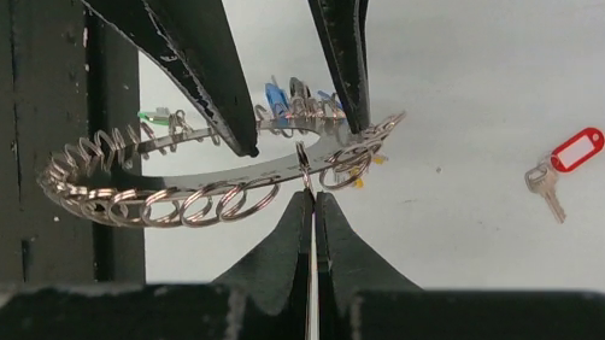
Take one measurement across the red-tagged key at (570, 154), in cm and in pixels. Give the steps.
Real span ≈ 5.0 cm
Edges: (553, 166), (602, 133)
Span in pixels = sqrt((602 - 553)^2 + (166 - 133)^2) = 59 px
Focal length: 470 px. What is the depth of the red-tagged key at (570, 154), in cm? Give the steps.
Depth = focal length * real span / span in pixels = 470 * 5.0 / 59 = 39.8 cm
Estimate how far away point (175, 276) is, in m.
0.40
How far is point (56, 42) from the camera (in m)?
0.38
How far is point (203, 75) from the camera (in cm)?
11.8
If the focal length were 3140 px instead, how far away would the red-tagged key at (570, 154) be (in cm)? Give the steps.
Depth = focal length * real span / span in pixels = 3140 * 5.0 / 59 = 266.1 cm
